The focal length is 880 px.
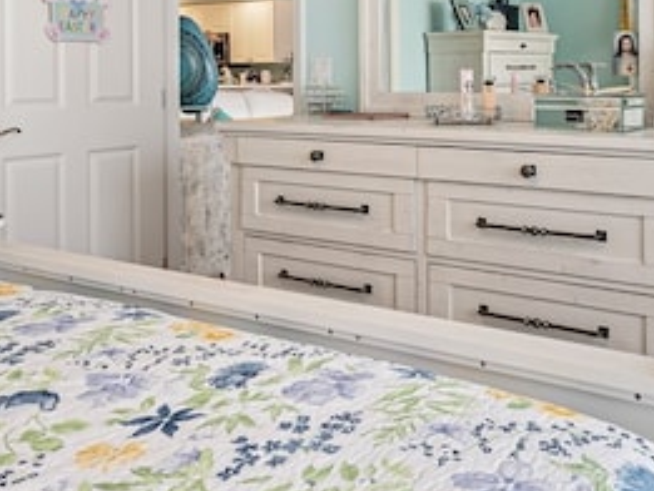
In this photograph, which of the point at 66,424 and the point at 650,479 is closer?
the point at 650,479

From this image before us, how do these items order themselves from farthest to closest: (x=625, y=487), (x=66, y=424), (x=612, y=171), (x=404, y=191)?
(x=404, y=191)
(x=612, y=171)
(x=66, y=424)
(x=625, y=487)

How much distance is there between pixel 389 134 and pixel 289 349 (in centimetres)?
133

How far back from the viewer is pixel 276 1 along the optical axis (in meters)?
9.48

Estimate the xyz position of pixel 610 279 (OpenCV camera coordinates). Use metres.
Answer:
(0.70, 0.09, 2.10)

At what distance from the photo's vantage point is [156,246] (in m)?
4.05

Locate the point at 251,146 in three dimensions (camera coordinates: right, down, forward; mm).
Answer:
(-232, -325, 2891)

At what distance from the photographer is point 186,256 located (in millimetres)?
4158

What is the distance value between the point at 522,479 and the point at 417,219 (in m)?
1.67

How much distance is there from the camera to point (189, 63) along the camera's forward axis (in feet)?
15.2

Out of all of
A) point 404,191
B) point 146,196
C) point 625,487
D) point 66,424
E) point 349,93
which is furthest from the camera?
point 146,196

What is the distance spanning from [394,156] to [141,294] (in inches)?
38.3

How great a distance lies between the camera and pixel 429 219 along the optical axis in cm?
245

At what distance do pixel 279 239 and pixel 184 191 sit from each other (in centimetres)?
141

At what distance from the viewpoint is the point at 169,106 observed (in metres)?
4.05

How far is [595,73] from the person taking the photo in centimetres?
260

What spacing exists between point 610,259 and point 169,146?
2444 millimetres

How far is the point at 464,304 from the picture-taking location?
240 centimetres

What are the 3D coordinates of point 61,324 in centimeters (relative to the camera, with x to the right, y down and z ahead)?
(-41, 12, 150)

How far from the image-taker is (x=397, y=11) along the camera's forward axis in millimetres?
3132

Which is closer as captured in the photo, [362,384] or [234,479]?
[234,479]

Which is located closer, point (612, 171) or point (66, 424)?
point (66, 424)

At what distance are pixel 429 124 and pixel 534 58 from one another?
411mm
